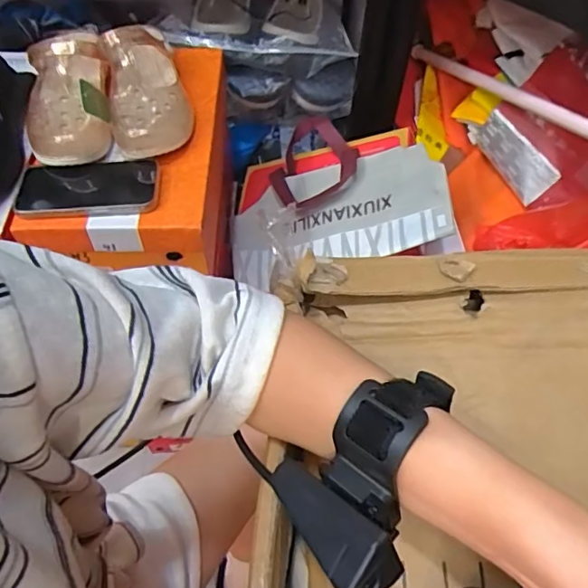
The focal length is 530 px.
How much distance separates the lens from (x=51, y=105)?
1.878ft

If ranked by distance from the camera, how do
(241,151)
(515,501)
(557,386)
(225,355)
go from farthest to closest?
(241,151) → (557,386) → (225,355) → (515,501)

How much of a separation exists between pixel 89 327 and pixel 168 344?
0.038m

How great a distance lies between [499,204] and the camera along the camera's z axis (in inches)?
30.79

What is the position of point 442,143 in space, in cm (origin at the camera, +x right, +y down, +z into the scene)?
(24.6, -24.9, 87.9)

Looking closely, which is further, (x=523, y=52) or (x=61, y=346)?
(x=523, y=52)

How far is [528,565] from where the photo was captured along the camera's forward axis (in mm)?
197

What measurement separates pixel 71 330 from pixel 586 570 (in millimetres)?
220

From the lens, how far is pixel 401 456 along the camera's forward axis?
23.0 centimetres

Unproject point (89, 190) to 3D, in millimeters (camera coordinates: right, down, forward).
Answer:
(-234, -118, 605)

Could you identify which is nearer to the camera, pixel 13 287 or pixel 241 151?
pixel 13 287

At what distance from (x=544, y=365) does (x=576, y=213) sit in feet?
1.265

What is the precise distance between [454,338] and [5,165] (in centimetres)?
50.7

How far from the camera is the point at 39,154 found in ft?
1.850

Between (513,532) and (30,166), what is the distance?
23.00 inches

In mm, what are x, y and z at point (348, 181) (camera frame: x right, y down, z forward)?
(74, -153, 722)

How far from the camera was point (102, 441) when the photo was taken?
0.282m

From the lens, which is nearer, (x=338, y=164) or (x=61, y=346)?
(x=61, y=346)

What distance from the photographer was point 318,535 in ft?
0.781

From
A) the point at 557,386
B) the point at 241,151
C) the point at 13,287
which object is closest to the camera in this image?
the point at 13,287

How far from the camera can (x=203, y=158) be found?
602 millimetres

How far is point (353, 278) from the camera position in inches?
14.20

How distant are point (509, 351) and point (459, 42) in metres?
0.731
